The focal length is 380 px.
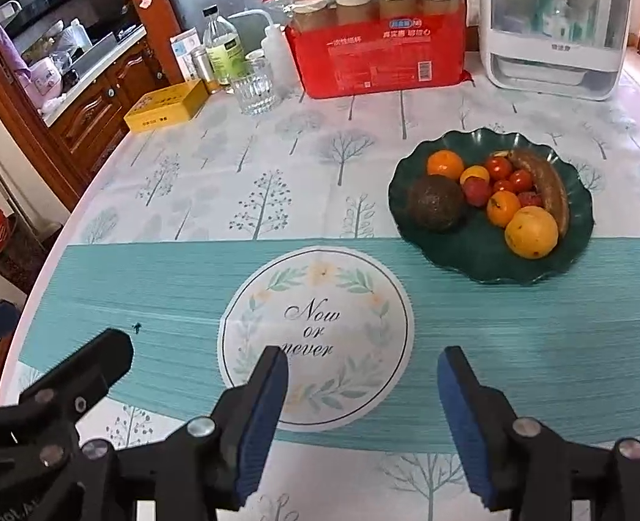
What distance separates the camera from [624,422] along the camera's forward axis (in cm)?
23.0

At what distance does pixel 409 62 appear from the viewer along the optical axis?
1.774 feet

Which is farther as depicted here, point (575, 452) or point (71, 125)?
point (71, 125)

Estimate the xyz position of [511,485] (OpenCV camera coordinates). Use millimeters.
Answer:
(37, 45, 57)

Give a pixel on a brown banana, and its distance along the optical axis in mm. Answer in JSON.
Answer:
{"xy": [543, 189], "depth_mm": 362}

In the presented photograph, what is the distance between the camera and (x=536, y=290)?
0.33m

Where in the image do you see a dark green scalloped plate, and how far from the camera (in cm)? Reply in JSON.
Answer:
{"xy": [488, 259], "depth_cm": 35.9}

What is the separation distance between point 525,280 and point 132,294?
0.47 meters

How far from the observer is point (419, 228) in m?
0.39

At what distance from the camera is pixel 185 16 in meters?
0.71

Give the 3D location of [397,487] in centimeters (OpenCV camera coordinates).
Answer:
(6.0, 18.9, 26.5)

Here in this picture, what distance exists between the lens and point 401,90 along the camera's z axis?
0.60m

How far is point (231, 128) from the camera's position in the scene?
25.42 inches

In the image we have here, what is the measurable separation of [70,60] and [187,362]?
1.68 metres

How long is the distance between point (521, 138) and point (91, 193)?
2.555 ft

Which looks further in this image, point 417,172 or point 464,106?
point 464,106

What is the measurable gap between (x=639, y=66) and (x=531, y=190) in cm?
277.6

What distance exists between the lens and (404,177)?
0.44m

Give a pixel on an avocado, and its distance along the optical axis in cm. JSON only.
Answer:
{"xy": [437, 202], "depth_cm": 36.0}

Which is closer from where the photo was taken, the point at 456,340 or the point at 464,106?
the point at 456,340
